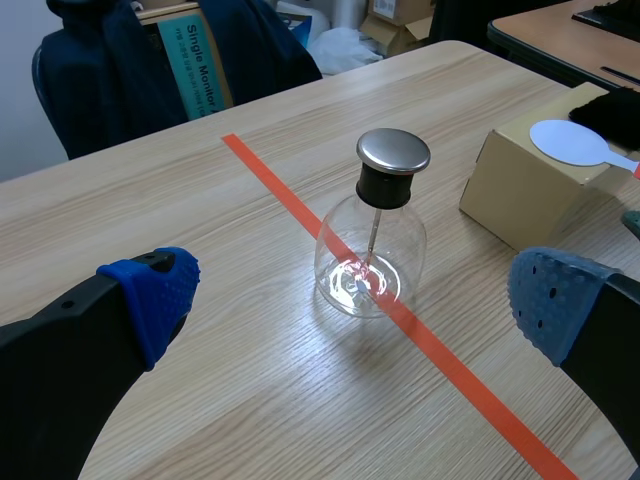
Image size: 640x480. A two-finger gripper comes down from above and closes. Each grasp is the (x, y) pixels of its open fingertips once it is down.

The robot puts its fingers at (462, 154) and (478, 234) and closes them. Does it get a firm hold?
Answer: No

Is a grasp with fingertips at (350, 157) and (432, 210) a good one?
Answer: Yes

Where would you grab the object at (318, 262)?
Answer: [[332, 187], [441, 194]]

